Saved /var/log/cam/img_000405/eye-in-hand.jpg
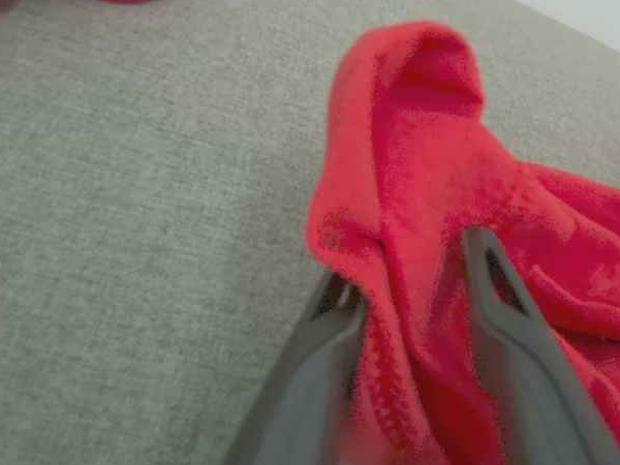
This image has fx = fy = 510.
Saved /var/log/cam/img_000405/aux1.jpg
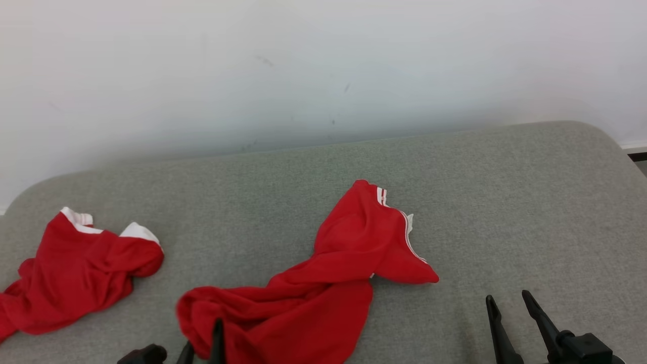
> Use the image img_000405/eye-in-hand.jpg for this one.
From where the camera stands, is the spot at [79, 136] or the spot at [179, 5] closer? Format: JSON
{"estimate": "spot at [79, 136]"}
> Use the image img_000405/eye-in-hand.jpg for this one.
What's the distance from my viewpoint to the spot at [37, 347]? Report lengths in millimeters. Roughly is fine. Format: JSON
{"estimate_mm": 113}
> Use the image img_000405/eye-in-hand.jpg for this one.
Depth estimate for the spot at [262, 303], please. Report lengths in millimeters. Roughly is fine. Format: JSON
{"estimate_mm": 128}
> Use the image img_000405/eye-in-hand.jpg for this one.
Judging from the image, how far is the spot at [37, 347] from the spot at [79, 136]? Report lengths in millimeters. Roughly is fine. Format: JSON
{"estimate_mm": 53}
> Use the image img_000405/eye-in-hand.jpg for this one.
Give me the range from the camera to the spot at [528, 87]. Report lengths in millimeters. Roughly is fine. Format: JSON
{"estimate_mm": 218}
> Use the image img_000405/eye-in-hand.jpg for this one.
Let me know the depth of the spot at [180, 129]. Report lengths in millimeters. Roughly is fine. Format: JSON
{"estimate_mm": 148}
